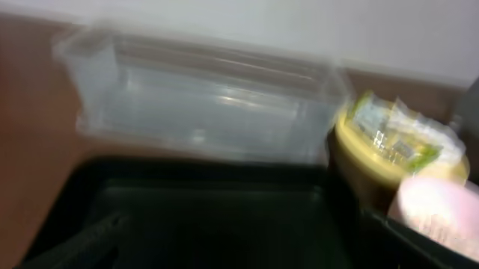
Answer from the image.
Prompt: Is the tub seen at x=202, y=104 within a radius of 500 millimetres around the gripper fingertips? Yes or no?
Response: yes

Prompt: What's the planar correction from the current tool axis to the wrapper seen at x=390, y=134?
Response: 213 millimetres right and 80 millimetres down

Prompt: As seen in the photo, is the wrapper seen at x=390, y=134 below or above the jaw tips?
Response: above

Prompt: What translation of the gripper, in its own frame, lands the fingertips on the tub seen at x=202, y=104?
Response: 59 millimetres left, 50 millimetres down and 281 millimetres forward

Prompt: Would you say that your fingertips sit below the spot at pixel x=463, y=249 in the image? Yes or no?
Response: no

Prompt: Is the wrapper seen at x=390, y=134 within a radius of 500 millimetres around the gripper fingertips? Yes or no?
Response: yes

